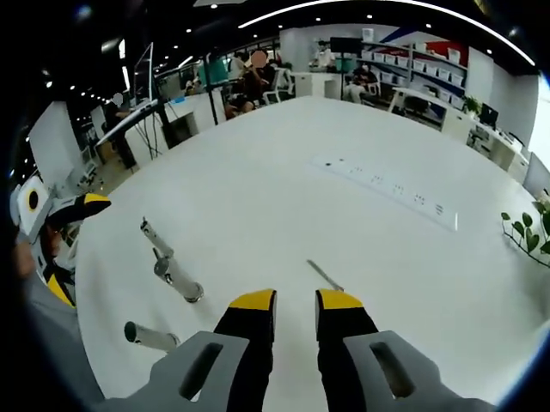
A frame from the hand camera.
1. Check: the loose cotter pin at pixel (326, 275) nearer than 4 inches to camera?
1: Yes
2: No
2: No
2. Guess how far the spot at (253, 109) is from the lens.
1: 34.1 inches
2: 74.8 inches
2: 74.8 inches
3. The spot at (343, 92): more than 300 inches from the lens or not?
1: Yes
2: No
2: No
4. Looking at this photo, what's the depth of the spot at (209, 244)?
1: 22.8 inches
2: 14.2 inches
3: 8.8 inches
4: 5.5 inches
3: 8.8 inches
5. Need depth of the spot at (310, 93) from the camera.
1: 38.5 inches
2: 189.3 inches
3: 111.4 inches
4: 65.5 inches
3: 111.4 inches
